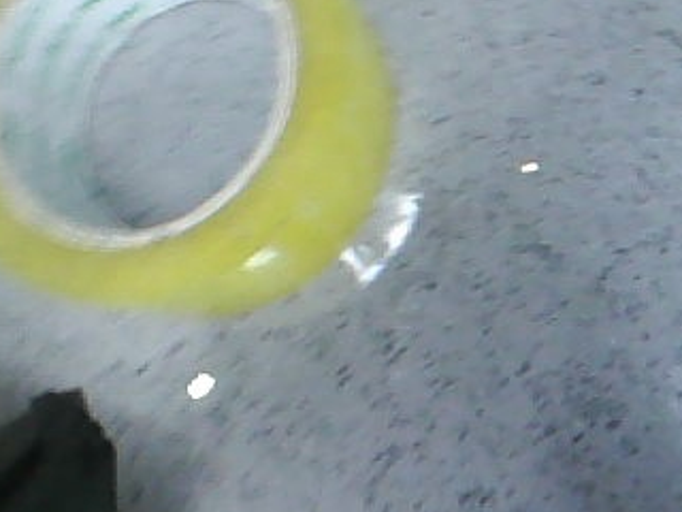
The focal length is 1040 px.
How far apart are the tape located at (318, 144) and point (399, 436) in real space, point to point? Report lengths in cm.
around 8.2 centimeters

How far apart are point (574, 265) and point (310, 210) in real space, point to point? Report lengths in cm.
around 7.1 centimeters

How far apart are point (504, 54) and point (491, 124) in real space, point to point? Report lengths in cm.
around 2.0 centimeters

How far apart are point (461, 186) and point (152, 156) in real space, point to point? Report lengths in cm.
around 9.2 centimeters

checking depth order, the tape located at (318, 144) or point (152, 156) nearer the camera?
the tape located at (318, 144)

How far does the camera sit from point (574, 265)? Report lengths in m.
around 0.269 meters

